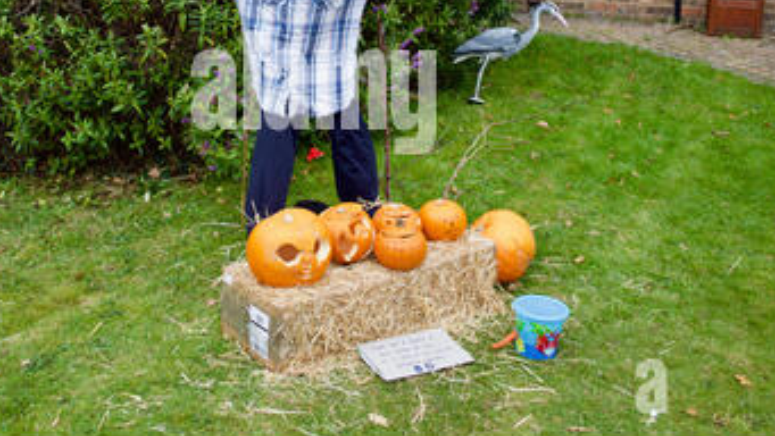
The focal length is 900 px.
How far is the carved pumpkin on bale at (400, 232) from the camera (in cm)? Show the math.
Edge pixels: (400, 203), (400, 271)
Physical span ≈ 30.3 cm
Span in the image = 271 - 203 = 68 px
Depth = focal length * physical span / span in the image = 900 * 30.3 / 68 = 401.0 cm
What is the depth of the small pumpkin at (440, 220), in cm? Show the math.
Edge pixels: (420, 220), (467, 220)
Physical span ≈ 22.6 cm
Span in the image = 467 - 420 = 47 px
Depth = focal length * physical span / span in the image = 900 * 22.6 / 47 = 432.8 cm
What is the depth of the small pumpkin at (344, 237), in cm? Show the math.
Edge pixels: (340, 203), (357, 262)
Physical span ≈ 28.2 cm
Span in the image = sqrt((357 - 340)^2 + (262 - 203)^2) = 61 px
Depth = focal length * physical span / span in the image = 900 * 28.2 / 61 = 416.1 cm
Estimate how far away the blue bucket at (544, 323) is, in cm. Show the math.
Edge pixels: (540, 294), (540, 360)
Physical span ≈ 28.6 cm
Span in the image = 360 - 294 = 66 px
Depth = focal length * physical span / span in the image = 900 * 28.6 / 66 = 390.0 cm
